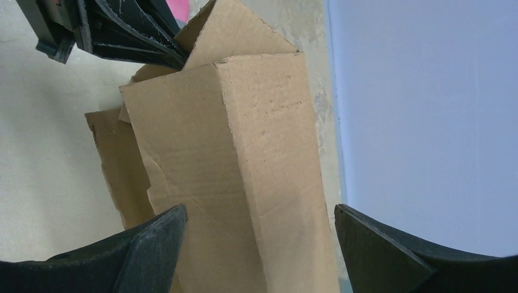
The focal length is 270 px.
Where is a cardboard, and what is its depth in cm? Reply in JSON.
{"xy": [223, 116], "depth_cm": 11.7}
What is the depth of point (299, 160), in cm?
15.9
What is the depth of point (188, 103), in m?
0.12
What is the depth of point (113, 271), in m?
0.07
